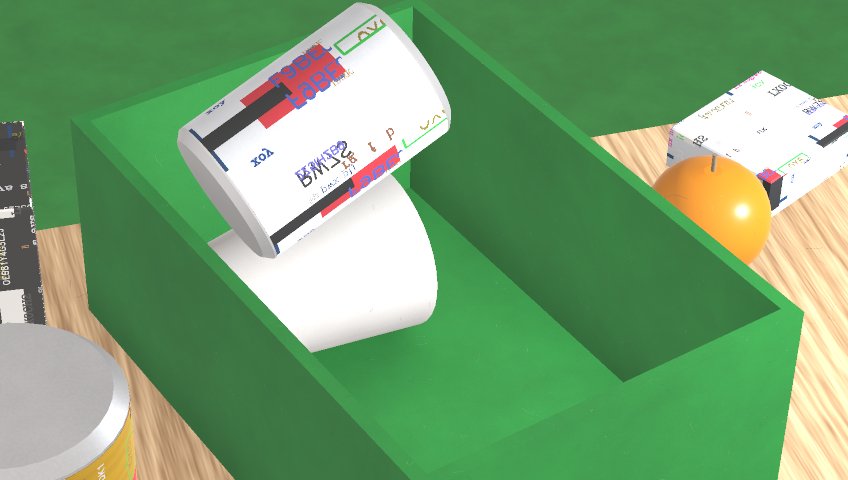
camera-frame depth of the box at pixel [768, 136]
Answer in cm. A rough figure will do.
124 cm
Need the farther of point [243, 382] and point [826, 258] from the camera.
Point [826, 258]
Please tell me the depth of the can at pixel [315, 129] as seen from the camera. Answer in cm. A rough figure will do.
102 cm
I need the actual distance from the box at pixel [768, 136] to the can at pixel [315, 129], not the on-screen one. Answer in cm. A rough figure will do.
32 cm
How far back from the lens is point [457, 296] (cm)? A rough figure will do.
117 cm
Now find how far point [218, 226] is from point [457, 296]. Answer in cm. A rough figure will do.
13 cm
